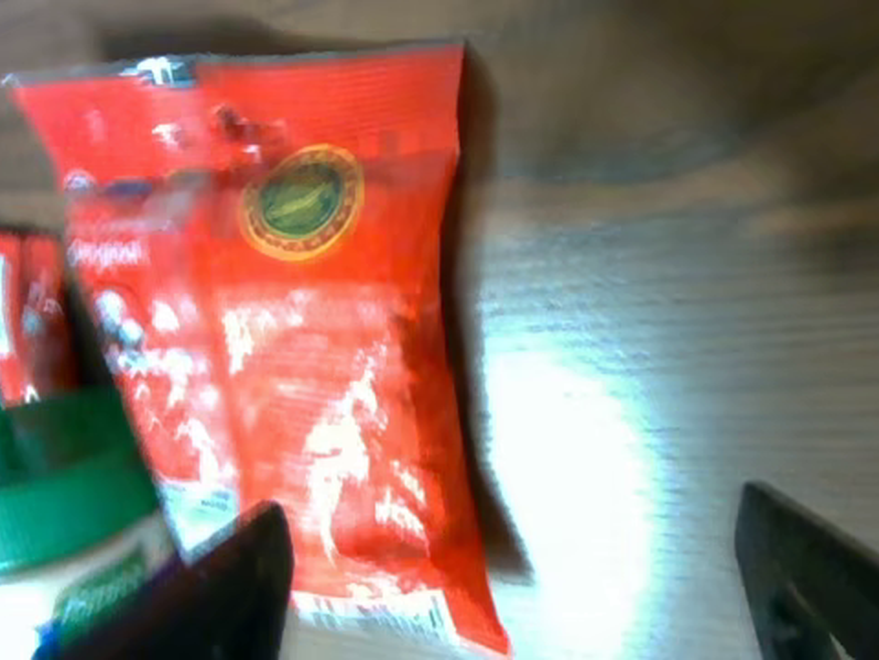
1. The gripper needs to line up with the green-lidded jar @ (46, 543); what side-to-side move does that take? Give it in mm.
left: 116 mm
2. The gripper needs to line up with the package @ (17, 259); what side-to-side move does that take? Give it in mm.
left: 156 mm
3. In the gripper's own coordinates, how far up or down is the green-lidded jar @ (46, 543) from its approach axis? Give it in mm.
down: 42 mm
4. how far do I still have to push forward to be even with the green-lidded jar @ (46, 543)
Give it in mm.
approximately 42 mm
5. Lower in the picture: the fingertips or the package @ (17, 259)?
the fingertips
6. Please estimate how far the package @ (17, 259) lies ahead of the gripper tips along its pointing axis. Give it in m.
approximately 0.109 m
